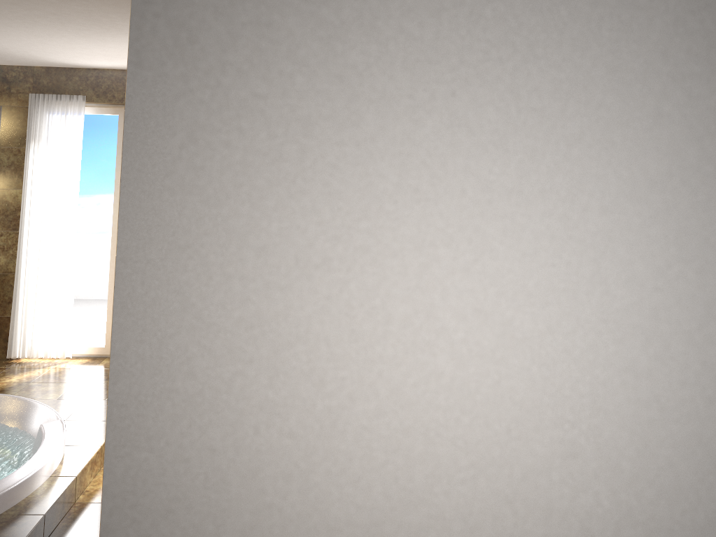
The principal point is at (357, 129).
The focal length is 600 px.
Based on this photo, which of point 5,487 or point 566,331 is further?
point 5,487

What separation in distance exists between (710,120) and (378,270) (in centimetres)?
95

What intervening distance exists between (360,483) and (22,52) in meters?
4.36

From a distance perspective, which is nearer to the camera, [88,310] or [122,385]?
[122,385]

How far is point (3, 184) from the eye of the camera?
204 inches

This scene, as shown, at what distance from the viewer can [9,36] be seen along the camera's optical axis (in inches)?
161

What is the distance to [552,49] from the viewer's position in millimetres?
1574

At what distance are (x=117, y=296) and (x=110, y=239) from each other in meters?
6.81

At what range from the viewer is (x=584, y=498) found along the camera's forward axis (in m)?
1.50

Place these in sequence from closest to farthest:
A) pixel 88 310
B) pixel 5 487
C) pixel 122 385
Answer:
pixel 122 385 → pixel 5 487 → pixel 88 310

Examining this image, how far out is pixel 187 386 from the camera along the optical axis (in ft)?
4.81

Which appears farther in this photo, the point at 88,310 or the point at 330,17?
the point at 88,310

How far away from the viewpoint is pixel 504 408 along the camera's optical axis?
150 centimetres

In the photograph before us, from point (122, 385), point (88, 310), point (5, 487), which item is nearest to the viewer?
point (122, 385)

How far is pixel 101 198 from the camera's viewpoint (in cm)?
1893

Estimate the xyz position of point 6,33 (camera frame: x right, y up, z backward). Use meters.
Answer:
(-2.31, 0.63, -3.97)

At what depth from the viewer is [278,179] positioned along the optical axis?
151 cm

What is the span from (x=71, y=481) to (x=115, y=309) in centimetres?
208

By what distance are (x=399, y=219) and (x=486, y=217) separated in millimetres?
221

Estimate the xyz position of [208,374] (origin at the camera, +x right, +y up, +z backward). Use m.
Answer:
(-0.36, -0.60, -1.47)

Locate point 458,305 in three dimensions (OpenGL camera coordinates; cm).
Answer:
(25, -44, -151)

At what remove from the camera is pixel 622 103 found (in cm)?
157

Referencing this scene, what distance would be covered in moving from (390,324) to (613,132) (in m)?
0.76
